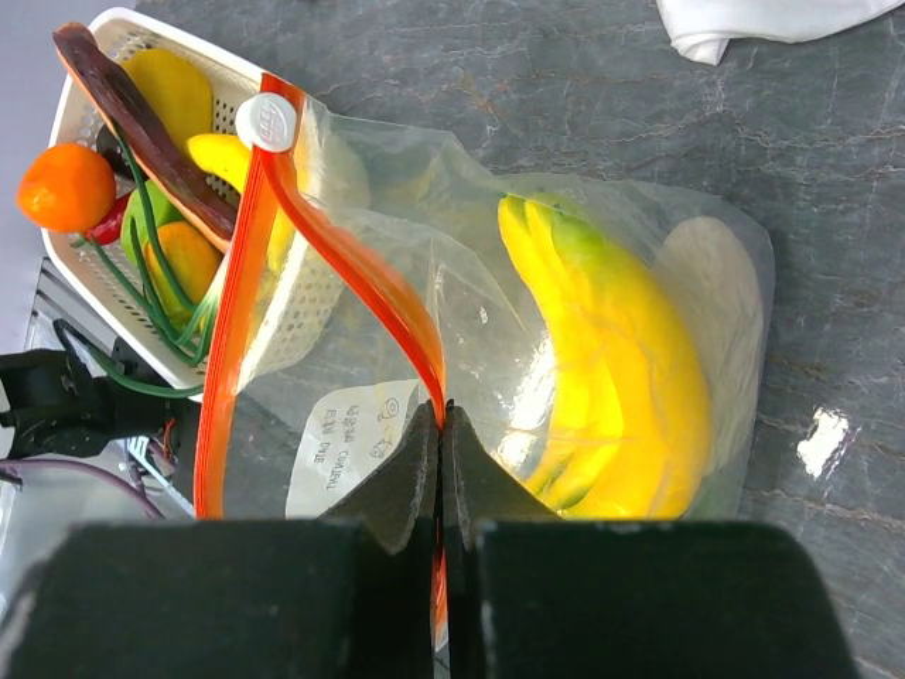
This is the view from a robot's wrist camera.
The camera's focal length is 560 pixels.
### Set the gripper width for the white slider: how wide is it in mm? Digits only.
16

